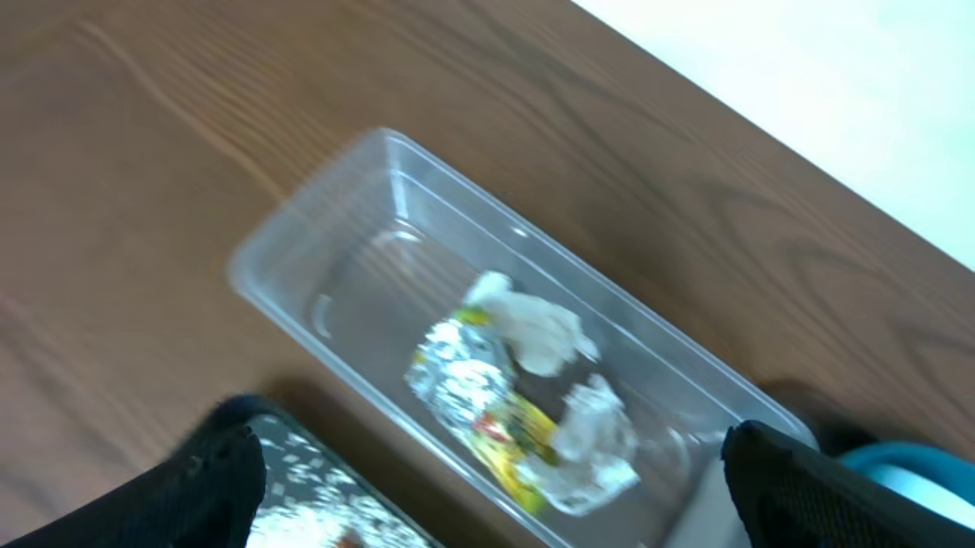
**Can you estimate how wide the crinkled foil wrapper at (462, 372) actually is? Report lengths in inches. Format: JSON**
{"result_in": 2.6}

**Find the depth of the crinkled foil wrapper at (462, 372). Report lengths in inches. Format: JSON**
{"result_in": 12.3}

